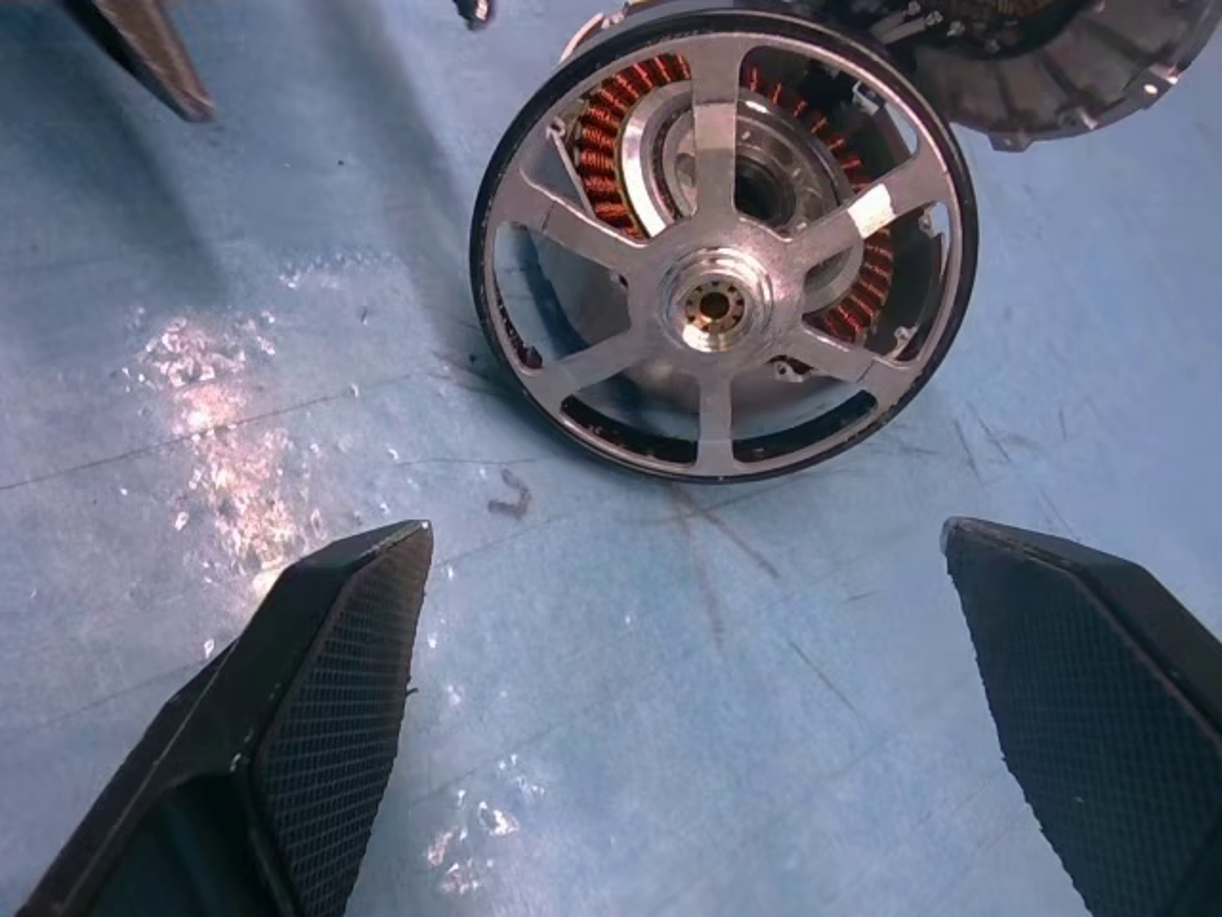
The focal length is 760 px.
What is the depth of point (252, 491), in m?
0.134
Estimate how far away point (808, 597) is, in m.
0.173
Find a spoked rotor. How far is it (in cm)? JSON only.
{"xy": [722, 237], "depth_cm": 12.3}
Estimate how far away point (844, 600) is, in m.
0.176
